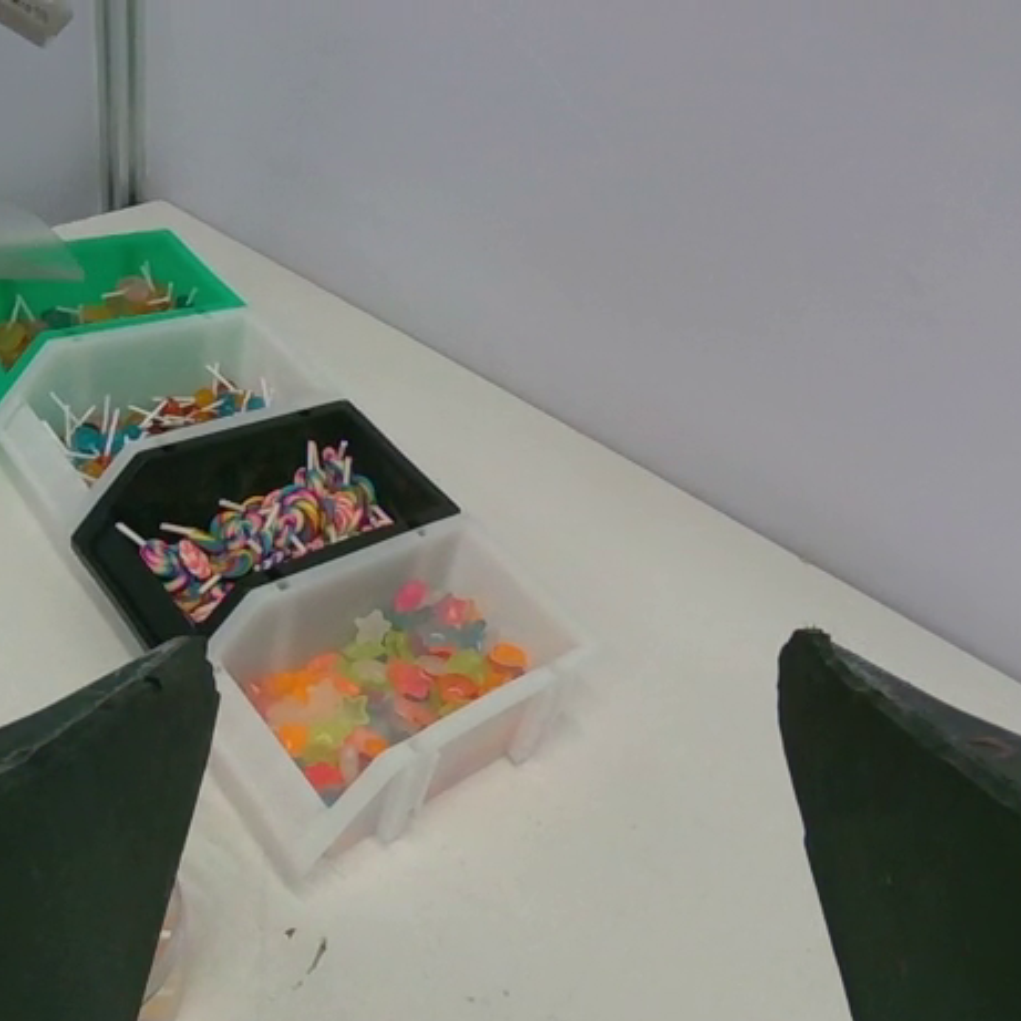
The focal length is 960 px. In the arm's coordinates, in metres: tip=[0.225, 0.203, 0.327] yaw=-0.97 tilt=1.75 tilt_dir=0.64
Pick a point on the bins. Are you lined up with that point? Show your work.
Bins: pixel (393, 676)
Where the gripper would land, going straight down: below the image
Offset right in the image ≈ 0.006 m
Offset up in the image ≈ 0.251 m
Image right, in the arm's axes = (cos(yaw), sin(yaw)) = (cos(-0.97), sin(-0.97)) = (0.565, -0.825)
Image up, in the arm's axes = (-sin(yaw), cos(yaw)) = (0.825, 0.565)
Move = offset right × image right + offset up × image up = 0.006 × (0.565, -0.825) + 0.251 × (0.825, 0.565) = (0.210, 0.137) m
New position = tip + move = (0.225, 0.203) + (0.210, 0.137) = (0.435, 0.340) m
Length of the move = √(0.210² + 0.137²) = 0.251 m
Lined up (within 0.02 m)? 0.251 ≥ 0.02, so no
